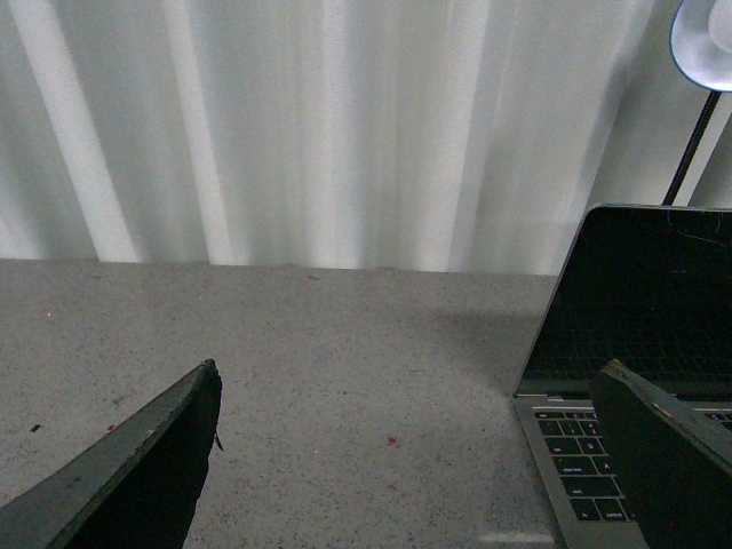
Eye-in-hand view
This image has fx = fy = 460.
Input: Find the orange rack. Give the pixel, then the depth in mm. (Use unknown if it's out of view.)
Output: unknown
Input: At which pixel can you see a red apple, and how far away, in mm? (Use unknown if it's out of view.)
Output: unknown
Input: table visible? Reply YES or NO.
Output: YES
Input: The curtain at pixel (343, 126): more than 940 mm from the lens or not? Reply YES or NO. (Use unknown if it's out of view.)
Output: NO
